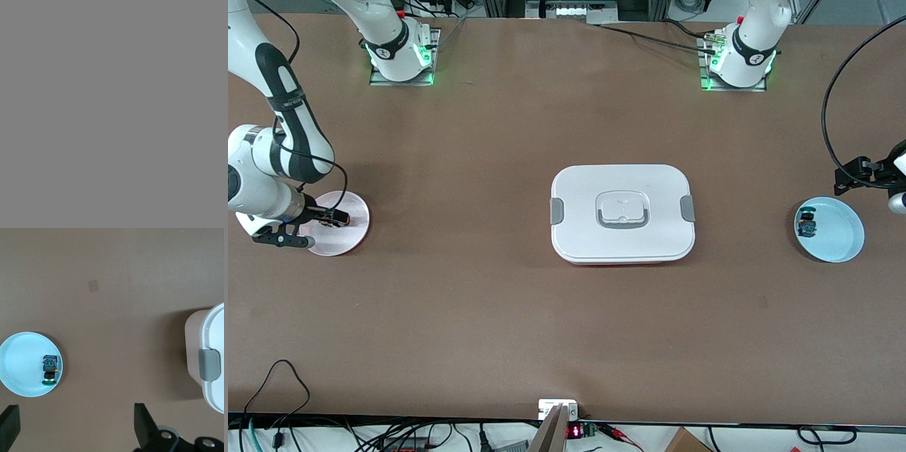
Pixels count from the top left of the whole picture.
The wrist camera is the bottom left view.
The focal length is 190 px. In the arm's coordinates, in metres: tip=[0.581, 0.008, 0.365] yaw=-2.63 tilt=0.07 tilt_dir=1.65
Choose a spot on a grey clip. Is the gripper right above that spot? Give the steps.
Grey clip: pixel (209, 364)
Going straight down, the gripper lands at: (90, 335)
Offset right in the image ≈ 0.237 m
Offset up in the image ≈ -0.034 m
Image right, in the arm's axes = (cos(yaw), sin(yaw)) = (cos(-2.63), sin(-2.63)) = (-0.872, -0.490)
Image up, in the arm's axes = (-sin(yaw), cos(yaw)) = (0.490, -0.872)
Move = offset right × image right + offset up × image up = 0.237 × (-0.872, -0.490) + (-0.034) × (0.490, -0.872) = (-0.223, -0.086) m
Goal = tip + move = (0.581, 0.008) + (-0.223, -0.086) = (0.358, -0.078) m
Distance to move = √((-0.223)² + (-0.086)²) = 0.239 m
Lined up (within 0.02 m)? 0.239 ≥ 0.02, so no
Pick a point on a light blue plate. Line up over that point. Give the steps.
Light blue plate: pixel (21, 362)
Going straight down, the gripper lands at: (90, 335)
Offset right in the image ≈ -0.197 m
Offset up in the image ≈ -0.073 m
Image right, in the arm's axes = (cos(yaw), sin(yaw)) = (cos(-2.63), sin(-2.63)) = (-0.872, -0.490)
Image up, in the arm's axes = (-sin(yaw), cos(yaw)) = (0.490, -0.872)
Move = offset right × image right + offset up × image up = -0.197 × (-0.872, -0.490) + (-0.073) × (0.490, -0.872) = (0.136, 0.160) m
Goal = tip + move = (0.581, 0.008) + (0.136, 0.160) = (0.717, 0.168) m
Distance to move = √(0.136² + 0.160²) = 0.210 m
Lined up before the move (within 0.02 m)? 0.210 ≥ 0.02, so no
